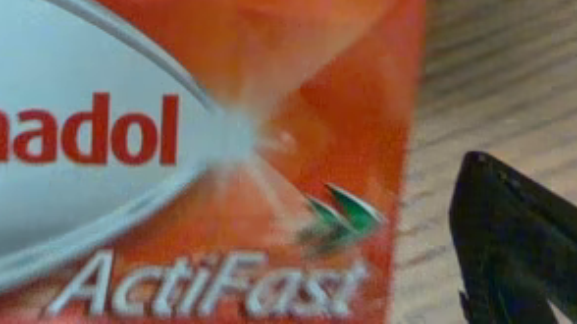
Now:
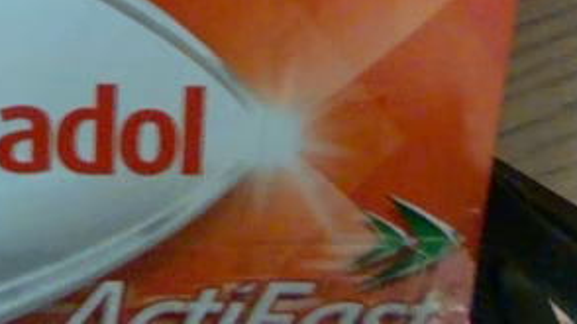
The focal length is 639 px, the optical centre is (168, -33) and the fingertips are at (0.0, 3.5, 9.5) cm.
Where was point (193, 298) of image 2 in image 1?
[169, 264]
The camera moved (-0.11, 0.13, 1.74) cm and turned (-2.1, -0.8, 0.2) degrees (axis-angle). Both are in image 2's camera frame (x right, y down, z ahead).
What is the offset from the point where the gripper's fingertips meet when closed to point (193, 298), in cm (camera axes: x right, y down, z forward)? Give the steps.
Match in image 1: (169, 264)
Lens distortion: small
Corrected for the turn = (169, 264) rotated by (2.1, 0.8, -0.2) degrees = (179, 236)
Parallax in y = 236 − 298 = -62 px
Pixels from centre = 236 − (-33) = 269 px
Depth = (focal length × move down − pixels from centre × move ahead) / parallax = (639 × 0.13 − 269 × 1.74) / (-62) = (83.07 − 468.06) / (-62) = -384.99 / (-62) = 6.2 cm
Right of the camera = (x − centre x) × depth / focal length = (193 − 168) × 6.2 / 639 = 0.2 cm
Down from the camera = (y − centre y) × depth / focal length = (298 − (-33)) × 6.2 / 639 = 3.2 cm
From the fingertips = (right, down, depth) − fingertips = (0.2, 3.2, 6.2) − (0.0, 3.5, 9.5) = (0.2, -0.3, -3.3) cm
Between the fingers? maybe
